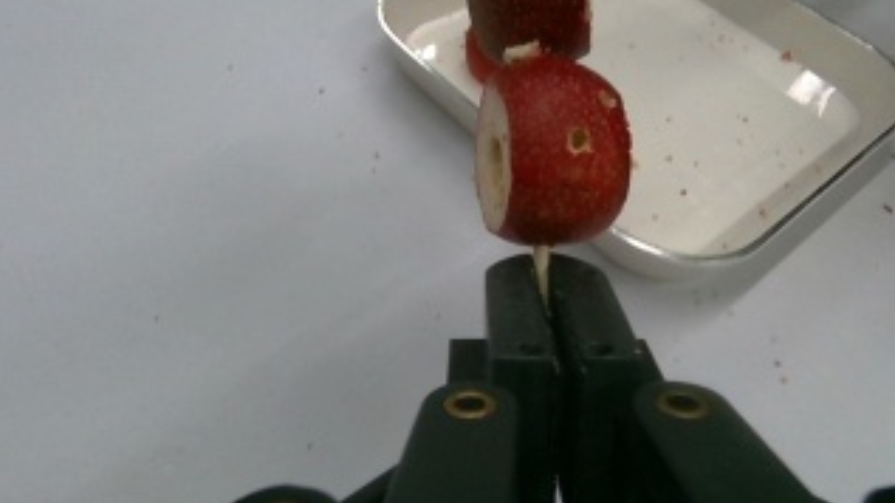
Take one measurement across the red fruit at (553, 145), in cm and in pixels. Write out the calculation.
True size ≈ 2.4 cm
Endpoints: (553, 57), (553, 244)
Apparent size = 244 - 57 = 187 px
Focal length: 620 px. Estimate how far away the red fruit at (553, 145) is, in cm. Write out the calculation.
Distance from the camera = focal length × true size / apparent size = 620 × 2.4 / 187 = 8.0 cm
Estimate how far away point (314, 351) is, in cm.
14.9
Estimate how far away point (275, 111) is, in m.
0.195
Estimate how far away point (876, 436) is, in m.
0.154
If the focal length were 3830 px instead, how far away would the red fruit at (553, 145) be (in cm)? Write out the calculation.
Distance from the camera = focal length × true size / apparent size = 3830 × 2.4 / 187 = 49.2 cm
